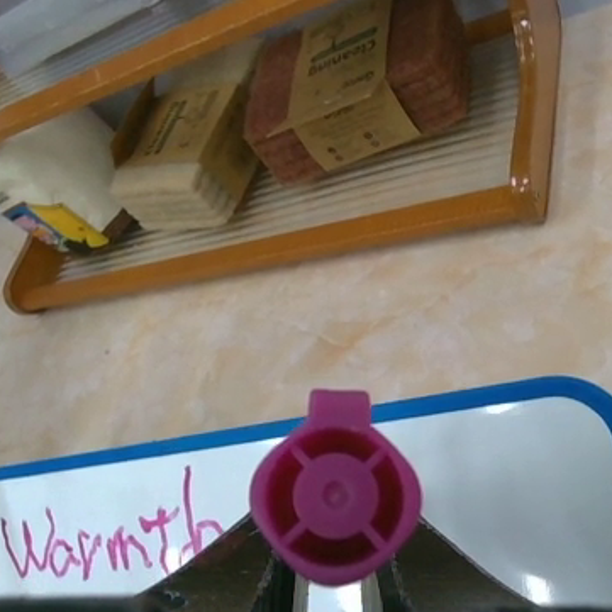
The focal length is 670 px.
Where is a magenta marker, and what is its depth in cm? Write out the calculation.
Pixel: (336, 495)
Edge pixels: (261, 531), (395, 449)
Size in the image = sqrt((395 - 261)^2 + (531 - 449)^2) = 157 px
Real size ≈ 1.7 cm
Distance = focal length * real size / size in the image = 670 * 1.7 / 157 = 7.3 cm
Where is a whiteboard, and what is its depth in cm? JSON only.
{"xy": [529, 468], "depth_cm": 18.4}
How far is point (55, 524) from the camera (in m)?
0.266
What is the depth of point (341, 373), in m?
0.410
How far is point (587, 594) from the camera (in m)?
0.178
